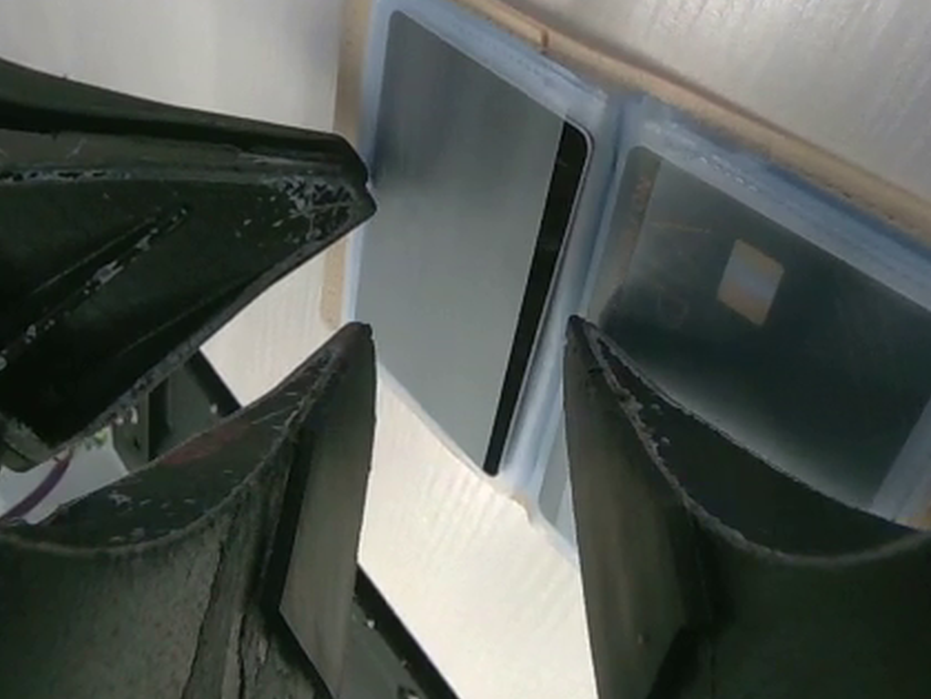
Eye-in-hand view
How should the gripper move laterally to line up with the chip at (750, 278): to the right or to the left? right
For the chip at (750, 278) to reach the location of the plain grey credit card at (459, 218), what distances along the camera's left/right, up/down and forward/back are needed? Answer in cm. left 4.4, up 0.9 and forward 4.9
